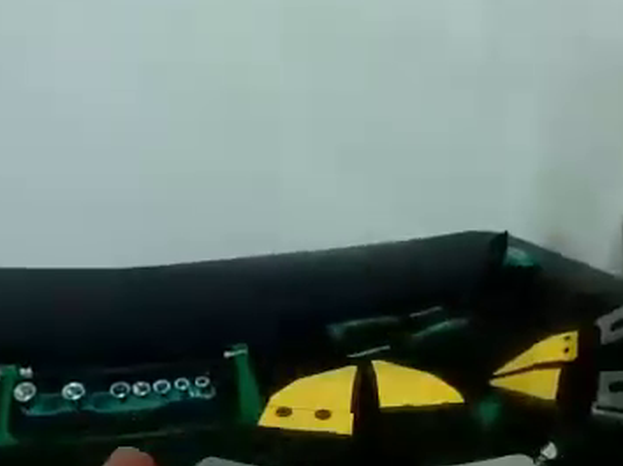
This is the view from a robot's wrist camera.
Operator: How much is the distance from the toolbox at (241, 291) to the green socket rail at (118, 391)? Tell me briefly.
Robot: Close to 17.4 cm.
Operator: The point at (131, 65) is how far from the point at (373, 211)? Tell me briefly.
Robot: About 37.7 cm apart.
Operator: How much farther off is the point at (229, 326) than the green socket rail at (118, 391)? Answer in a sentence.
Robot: My estimate is 8.6 cm.
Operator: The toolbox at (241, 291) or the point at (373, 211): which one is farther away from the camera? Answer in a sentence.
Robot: I'd go with the point at (373, 211).
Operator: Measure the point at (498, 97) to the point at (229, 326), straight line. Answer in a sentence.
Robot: That's roughly 54.1 cm.
